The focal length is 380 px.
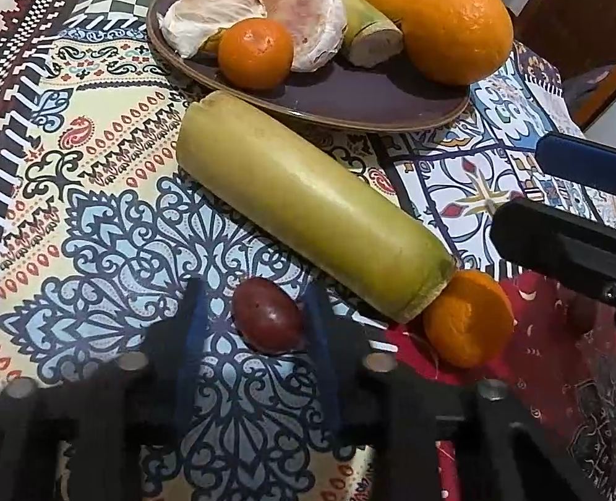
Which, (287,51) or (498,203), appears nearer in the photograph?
(287,51)

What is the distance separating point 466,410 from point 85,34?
0.223 m

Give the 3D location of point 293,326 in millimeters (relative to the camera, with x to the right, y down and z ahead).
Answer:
(-4, 24, 119)

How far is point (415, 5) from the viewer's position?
167 mm

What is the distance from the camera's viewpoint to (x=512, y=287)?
16.5 centimetres

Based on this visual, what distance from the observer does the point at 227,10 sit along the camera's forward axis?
16.4cm

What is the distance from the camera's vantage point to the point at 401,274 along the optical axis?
0.406 feet

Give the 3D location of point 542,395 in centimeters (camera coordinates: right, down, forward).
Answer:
(10.8, 7.0, 14.1)

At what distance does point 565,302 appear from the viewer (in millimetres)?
172

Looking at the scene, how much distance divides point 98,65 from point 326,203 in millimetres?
128

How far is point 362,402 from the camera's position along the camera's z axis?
0.252 ft

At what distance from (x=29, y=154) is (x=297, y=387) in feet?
0.447

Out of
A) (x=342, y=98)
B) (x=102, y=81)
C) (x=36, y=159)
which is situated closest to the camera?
(x=36, y=159)

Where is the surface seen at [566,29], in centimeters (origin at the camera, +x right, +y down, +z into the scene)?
(141.8, -105.4, 140.0)

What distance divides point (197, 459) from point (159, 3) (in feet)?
0.721

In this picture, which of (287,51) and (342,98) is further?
(342,98)

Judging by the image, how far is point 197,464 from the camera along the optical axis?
0.097 m

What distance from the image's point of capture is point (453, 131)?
201mm

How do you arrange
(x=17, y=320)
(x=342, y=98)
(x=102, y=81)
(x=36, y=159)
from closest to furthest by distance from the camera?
(x=17, y=320)
(x=36, y=159)
(x=102, y=81)
(x=342, y=98)

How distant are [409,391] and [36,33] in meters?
0.233

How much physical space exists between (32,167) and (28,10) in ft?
0.401

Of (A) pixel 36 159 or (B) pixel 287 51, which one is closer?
(A) pixel 36 159

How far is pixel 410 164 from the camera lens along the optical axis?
183mm
